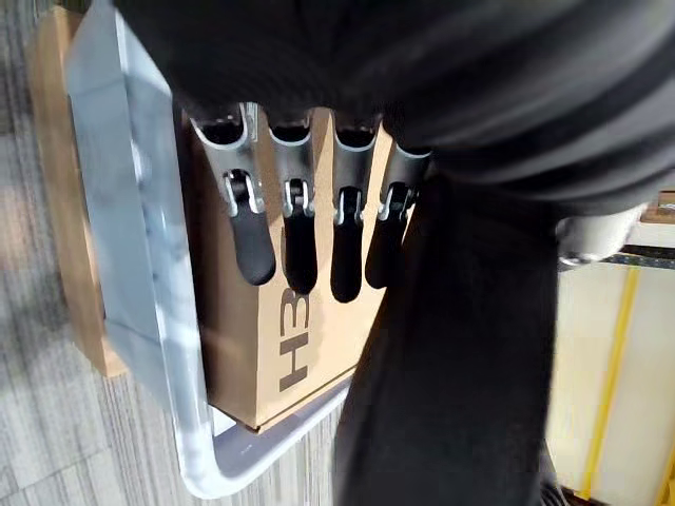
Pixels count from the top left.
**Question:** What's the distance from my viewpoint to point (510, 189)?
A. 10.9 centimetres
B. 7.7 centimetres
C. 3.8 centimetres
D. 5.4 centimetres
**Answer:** B

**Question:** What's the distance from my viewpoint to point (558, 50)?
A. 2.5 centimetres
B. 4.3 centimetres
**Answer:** B

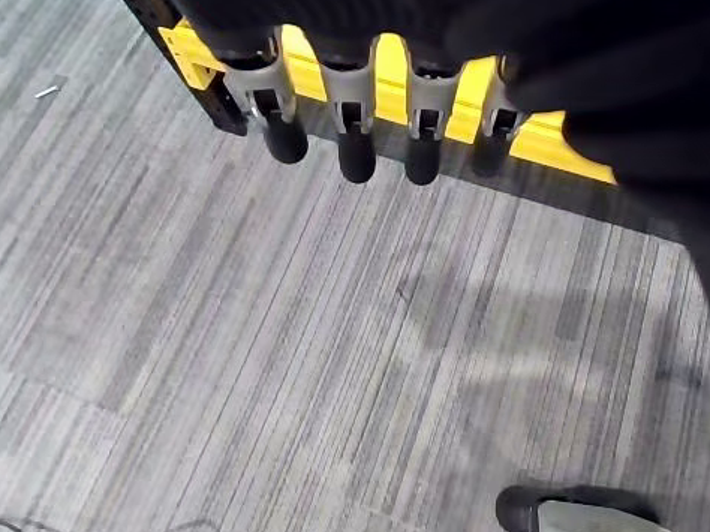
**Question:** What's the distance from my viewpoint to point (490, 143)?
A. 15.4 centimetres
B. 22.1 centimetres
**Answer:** A

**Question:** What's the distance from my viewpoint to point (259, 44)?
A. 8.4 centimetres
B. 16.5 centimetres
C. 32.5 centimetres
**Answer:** A

